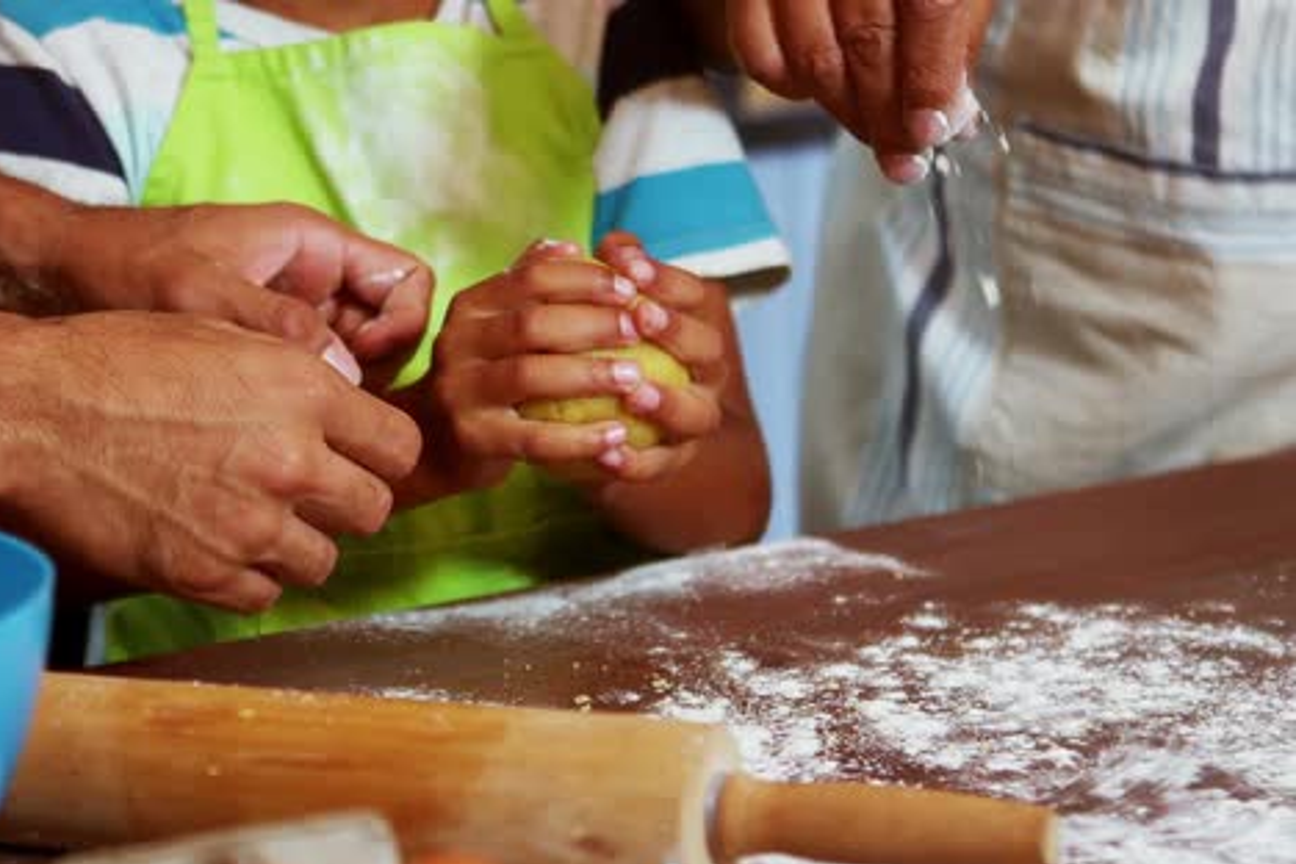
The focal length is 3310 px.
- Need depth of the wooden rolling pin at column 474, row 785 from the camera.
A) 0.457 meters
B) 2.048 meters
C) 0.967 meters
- C
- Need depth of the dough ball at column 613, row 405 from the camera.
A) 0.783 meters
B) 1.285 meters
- B
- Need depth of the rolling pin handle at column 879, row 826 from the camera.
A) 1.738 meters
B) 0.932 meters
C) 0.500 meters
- B
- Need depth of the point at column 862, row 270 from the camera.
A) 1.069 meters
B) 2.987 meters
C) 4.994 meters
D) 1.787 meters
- D
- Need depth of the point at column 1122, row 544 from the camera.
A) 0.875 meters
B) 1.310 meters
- B
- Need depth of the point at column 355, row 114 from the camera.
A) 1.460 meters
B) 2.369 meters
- A
